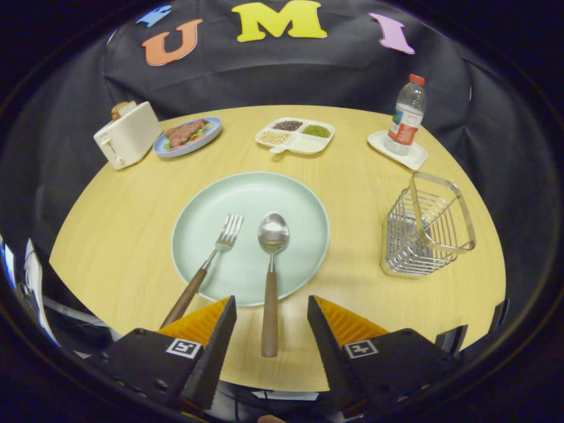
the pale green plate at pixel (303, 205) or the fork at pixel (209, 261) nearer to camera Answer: fork
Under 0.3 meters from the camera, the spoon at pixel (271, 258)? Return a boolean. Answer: true
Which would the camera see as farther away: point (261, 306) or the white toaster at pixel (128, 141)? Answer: white toaster at pixel (128, 141)
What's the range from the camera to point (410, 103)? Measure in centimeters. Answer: 24.2
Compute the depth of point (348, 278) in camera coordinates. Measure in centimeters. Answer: 19.3
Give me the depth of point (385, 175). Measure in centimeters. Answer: 30.8
